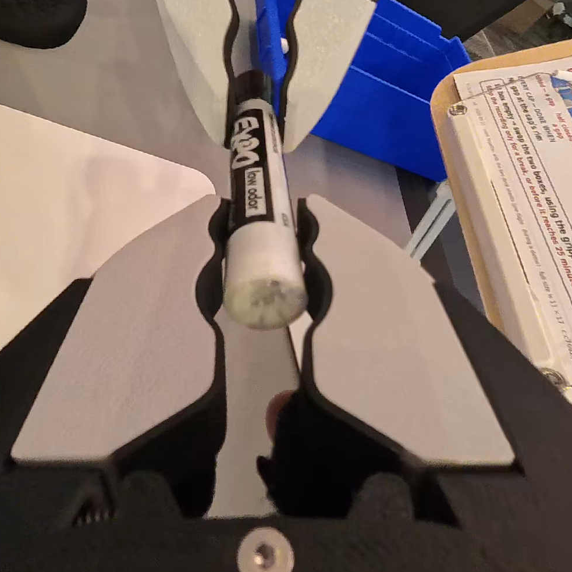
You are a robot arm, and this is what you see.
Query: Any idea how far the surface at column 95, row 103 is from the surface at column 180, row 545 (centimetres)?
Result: 40.6 cm.
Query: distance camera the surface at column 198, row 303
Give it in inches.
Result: 3.5 in.
